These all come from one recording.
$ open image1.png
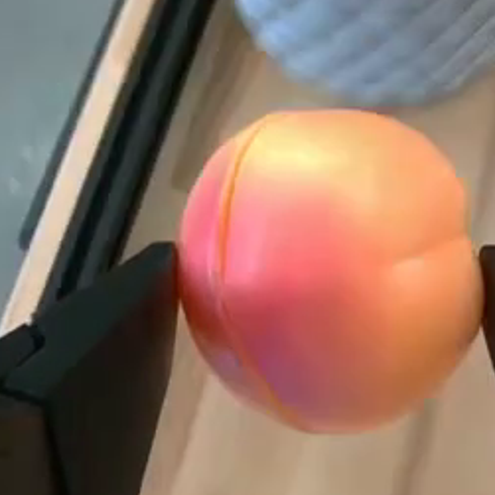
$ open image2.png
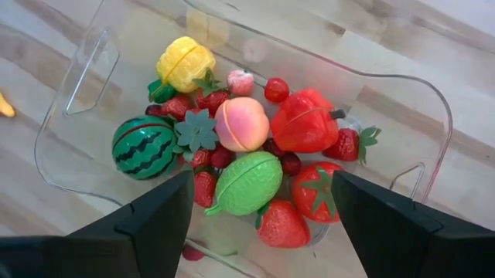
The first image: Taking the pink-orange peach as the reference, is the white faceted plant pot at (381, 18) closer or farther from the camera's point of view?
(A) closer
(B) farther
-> B
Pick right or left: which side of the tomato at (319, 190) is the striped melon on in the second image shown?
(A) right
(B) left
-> B
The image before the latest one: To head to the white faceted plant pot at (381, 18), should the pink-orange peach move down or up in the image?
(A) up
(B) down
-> A
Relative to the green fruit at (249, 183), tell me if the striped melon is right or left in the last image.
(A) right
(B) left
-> B
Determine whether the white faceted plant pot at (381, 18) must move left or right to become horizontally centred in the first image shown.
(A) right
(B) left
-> B
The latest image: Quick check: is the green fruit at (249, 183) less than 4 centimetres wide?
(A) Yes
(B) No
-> B
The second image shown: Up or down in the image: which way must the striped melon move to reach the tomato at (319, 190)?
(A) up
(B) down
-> B
